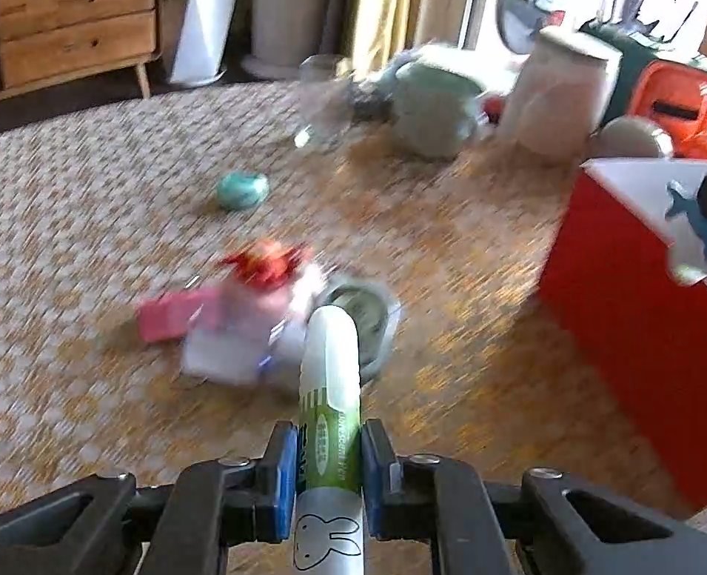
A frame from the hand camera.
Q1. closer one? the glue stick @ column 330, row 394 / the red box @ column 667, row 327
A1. That's the glue stick.

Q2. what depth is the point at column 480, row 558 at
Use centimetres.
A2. 6.8 centimetres.

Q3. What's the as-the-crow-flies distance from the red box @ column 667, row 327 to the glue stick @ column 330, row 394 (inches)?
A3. I'd say 9.1 inches.

